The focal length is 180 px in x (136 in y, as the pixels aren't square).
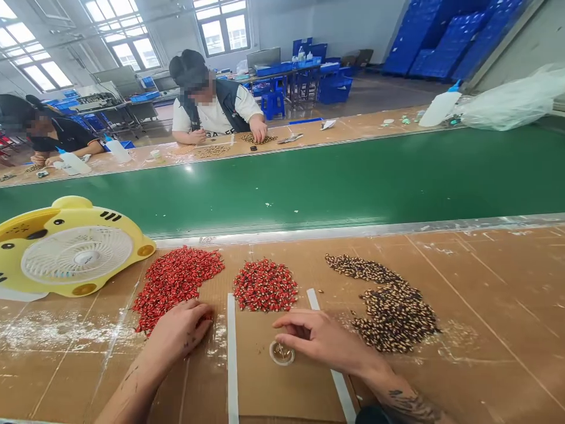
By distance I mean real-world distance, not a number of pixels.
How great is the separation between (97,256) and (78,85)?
6082mm

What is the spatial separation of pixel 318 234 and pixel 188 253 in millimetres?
353

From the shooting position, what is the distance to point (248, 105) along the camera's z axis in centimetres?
105.0

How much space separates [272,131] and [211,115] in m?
0.406

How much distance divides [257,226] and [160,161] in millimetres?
787

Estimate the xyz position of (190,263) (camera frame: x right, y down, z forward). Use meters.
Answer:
(-0.230, 0.174, 0.420)

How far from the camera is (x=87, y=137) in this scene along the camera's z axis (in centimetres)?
106.8

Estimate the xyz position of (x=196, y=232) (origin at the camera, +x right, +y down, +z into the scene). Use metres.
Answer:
(-0.290, 0.095, 0.578)

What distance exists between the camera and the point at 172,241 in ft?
1.607

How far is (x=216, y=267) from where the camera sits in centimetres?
43.3

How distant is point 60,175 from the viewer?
846mm

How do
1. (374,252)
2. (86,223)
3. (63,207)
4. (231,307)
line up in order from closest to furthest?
1. (63,207)
2. (86,223)
3. (231,307)
4. (374,252)

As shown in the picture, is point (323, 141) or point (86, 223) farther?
point (323, 141)

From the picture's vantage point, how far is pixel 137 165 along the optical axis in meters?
0.883

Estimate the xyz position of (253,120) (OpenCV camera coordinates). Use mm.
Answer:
(-160, -651, 980)

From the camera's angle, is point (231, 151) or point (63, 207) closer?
point (63, 207)

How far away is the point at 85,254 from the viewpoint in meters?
0.291

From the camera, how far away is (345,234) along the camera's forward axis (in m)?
0.543

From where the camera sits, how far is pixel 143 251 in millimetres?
411

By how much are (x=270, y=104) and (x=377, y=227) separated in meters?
3.353

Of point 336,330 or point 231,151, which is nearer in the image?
point 336,330

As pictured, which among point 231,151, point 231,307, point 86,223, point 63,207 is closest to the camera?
point 63,207

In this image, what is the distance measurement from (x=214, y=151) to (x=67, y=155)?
0.800 meters
